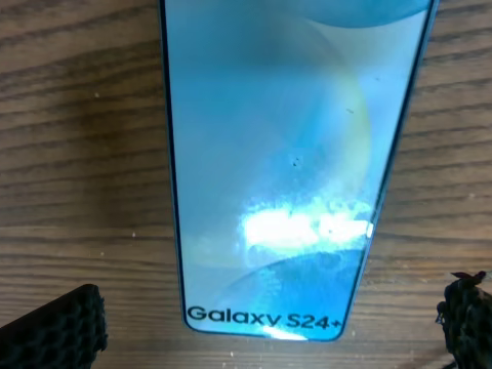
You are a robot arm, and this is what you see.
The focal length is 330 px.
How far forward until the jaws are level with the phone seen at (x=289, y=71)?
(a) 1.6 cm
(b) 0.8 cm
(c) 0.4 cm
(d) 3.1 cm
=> d
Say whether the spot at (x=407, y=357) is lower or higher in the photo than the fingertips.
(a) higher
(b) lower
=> b
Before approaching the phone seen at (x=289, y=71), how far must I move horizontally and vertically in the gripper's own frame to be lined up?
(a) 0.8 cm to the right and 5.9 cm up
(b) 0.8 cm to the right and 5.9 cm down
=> a
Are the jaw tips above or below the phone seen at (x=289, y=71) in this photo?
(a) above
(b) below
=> b
